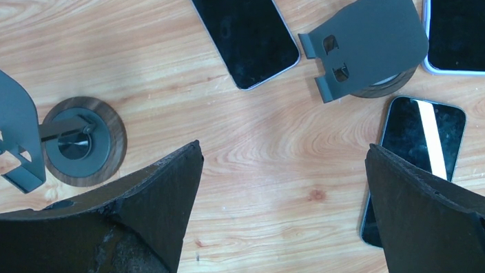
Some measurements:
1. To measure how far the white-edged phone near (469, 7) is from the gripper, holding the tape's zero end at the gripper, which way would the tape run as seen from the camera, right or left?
right
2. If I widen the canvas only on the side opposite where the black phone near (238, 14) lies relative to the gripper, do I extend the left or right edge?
right
